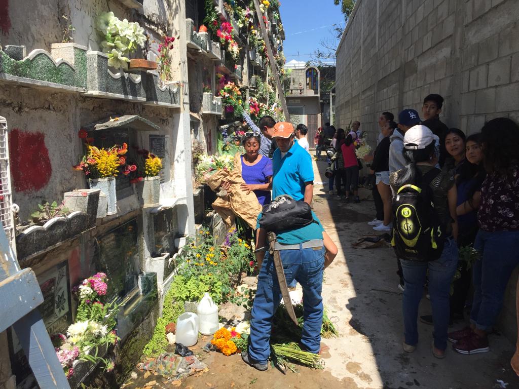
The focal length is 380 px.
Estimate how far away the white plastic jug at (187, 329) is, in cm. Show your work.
Endpoints: (187, 311), (187, 347)
True span ~ 34.7 cm
Span in the image = 347 - 311 = 36 px
Distance from the camera = focal length * true span / span in the image = 380 * 34.7 / 36 = 366.3 cm
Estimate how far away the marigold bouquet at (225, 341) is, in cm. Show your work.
Endpoints: (211, 339), (238, 351)
True span ~ 27.8 cm
Span in the image = sqrt((238 - 211)**2 + (351 - 339)**2) = 30 px
Distance from the camera = focal length * true span / span in the image = 380 * 27.8 / 30 = 352.1 cm
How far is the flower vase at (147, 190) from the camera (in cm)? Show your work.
Endpoints: (149, 177), (149, 207)
True span ~ 30.3 cm
Span in the image = 207 - 177 = 30 px
Distance from the camera = focal length * true span / span in the image = 380 * 30.3 / 30 = 383.8 cm
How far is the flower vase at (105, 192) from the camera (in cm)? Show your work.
Endpoints: (102, 177), (102, 217)
True span ~ 30.7 cm
Span in the image = 217 - 177 = 40 px
Distance from the camera = focal length * true span / span in the image = 380 * 30.7 / 40 = 291.6 cm
